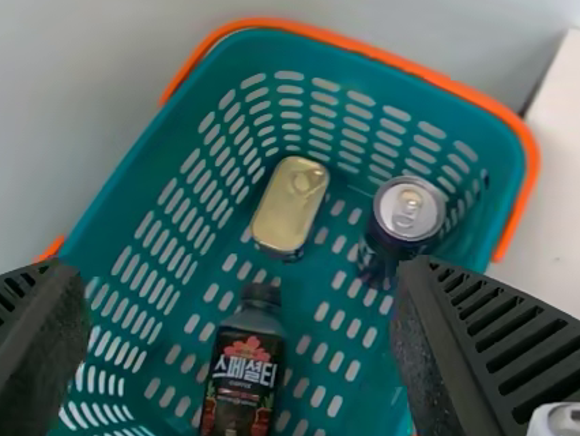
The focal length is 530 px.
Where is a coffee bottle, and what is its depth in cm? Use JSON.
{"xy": [240, 403], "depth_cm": 44.4}
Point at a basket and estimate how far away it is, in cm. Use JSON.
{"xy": [413, 90], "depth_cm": 43.3}
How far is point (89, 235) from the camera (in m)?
0.371
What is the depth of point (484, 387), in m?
0.080
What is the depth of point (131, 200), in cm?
40.0
